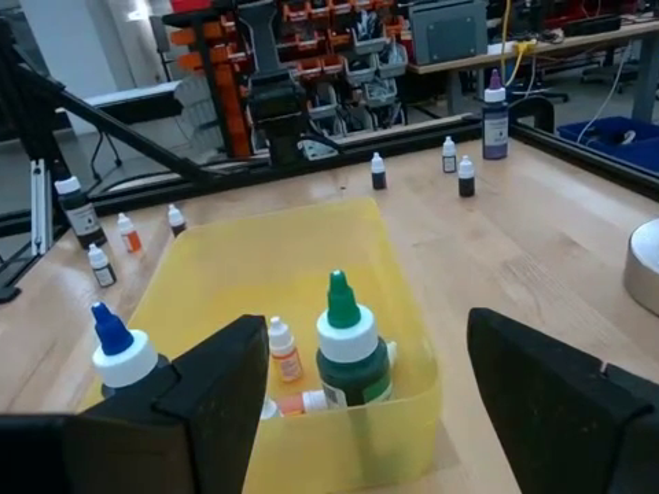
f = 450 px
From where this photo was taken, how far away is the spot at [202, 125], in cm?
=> Estimated at 261.5cm.
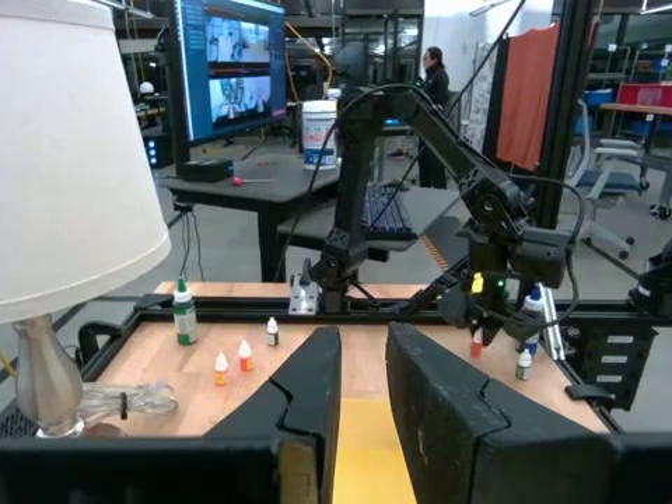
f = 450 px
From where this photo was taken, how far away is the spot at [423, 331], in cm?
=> Estimated at 82.6cm.
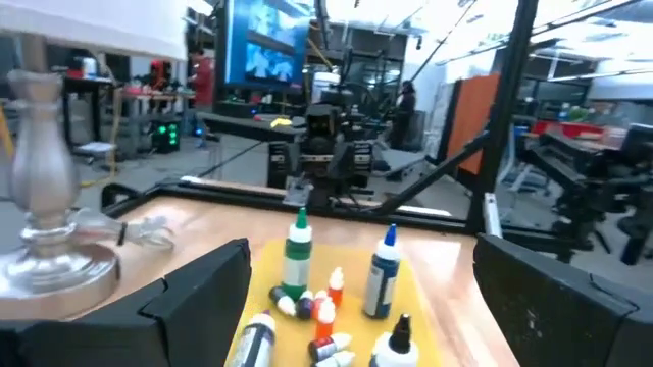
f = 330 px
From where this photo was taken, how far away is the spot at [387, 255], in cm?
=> Estimated at 40.5cm.
